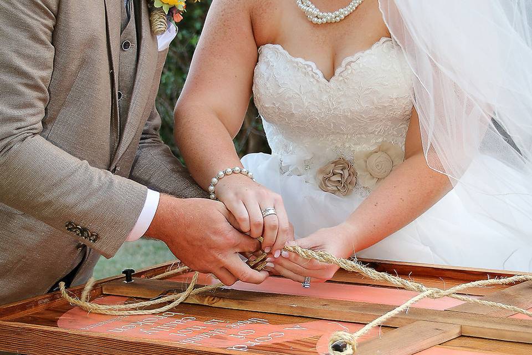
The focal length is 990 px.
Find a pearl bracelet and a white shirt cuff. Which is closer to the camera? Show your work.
Pearl bracelet: at (225, 174), depth ≈ 162.3 cm
White shirt cuff: at (145, 216), depth ≈ 145.3 cm
Comparison: 145.3 < 162.3
Closer: white shirt cuff
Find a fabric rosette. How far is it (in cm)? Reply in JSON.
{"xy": [377, 163], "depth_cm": 178.5}
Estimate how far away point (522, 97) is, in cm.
160.3
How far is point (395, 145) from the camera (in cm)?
180.2
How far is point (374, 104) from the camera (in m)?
1.745
